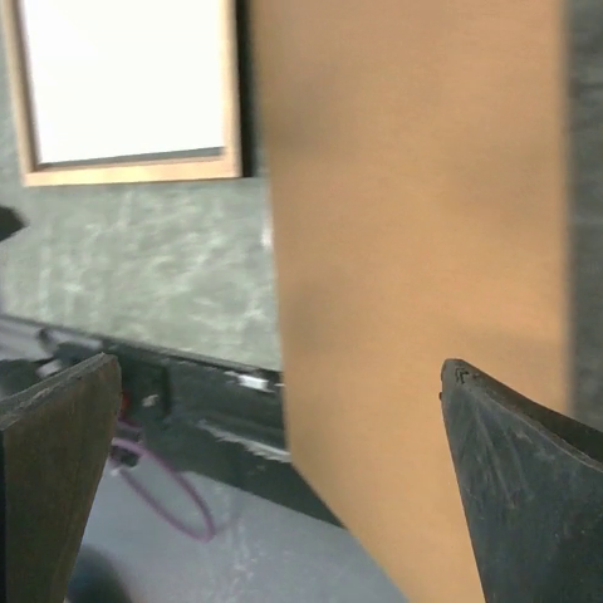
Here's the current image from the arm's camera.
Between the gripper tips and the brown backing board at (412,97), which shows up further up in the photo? the brown backing board at (412,97)
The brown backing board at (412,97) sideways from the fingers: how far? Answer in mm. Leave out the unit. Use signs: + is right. 53
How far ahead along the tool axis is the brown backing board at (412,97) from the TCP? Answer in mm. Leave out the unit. 130
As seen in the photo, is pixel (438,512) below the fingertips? yes
